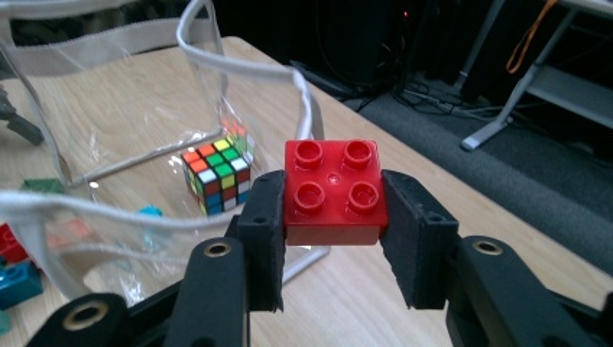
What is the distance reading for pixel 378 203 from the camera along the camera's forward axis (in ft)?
0.307

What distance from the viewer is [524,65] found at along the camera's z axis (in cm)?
162.0

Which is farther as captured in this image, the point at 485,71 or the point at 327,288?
the point at 485,71

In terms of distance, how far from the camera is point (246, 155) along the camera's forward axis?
1.148 ft

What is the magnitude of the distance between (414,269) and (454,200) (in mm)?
388

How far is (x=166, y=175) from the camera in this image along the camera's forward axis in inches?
15.37

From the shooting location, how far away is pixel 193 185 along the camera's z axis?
34.4cm

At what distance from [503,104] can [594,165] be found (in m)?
0.552

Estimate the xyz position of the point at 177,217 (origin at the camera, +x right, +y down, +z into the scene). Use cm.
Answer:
(-14.3, 4.8, 34.9)

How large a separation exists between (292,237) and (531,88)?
77.77 inches

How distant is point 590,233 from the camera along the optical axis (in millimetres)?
1292

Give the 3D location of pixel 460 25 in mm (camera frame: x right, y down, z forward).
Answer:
(947, -913, 1908)

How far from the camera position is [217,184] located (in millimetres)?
325

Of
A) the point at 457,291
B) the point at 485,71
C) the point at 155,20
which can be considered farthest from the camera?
the point at 485,71

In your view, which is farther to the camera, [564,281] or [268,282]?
[564,281]

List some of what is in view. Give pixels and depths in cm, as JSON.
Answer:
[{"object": "red brick", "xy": [334, 190], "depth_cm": 10.0}]

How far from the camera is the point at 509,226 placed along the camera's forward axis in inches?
15.68

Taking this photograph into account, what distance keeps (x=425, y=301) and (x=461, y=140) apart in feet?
5.703
